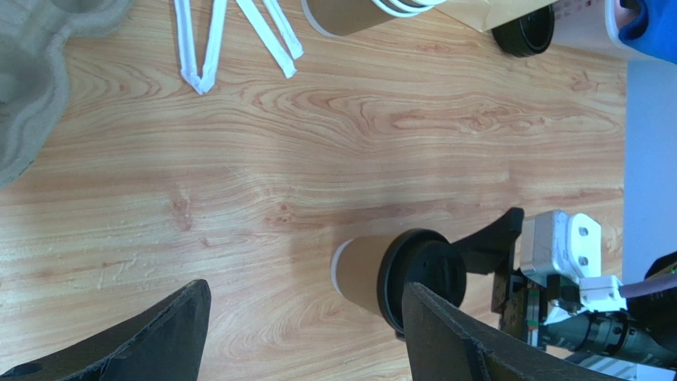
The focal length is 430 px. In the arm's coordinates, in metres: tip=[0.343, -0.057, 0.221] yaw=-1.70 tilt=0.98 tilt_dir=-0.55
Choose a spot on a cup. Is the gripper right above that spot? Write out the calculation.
Cup: pixel (378, 263)
Going straight down, the gripper lands at: (165, 257)
Offset right in the image ≈ 0.143 m
Offset up in the image ≈ -0.003 m
Image right, in the arm's axes = (cos(yaw), sin(yaw)) = (cos(-1.70), sin(-1.70)) = (-0.129, -0.992)
Image up, in the arm's axes = (-sin(yaw), cos(yaw)) = (0.992, -0.129)
Move = offset right × image right + offset up × image up = 0.143 × (-0.129, -0.992) + (-0.003) × (0.992, -0.129) = (-0.021, -0.141) m
Target = tip + move = (0.343, -0.057) + (-0.021, -0.141) = (0.322, -0.198) m
Distance to move = √((-0.021)² + (-0.141)²) = 0.143 m
Lined up (within 0.02 m)? 0.143 ≥ 0.02, so no
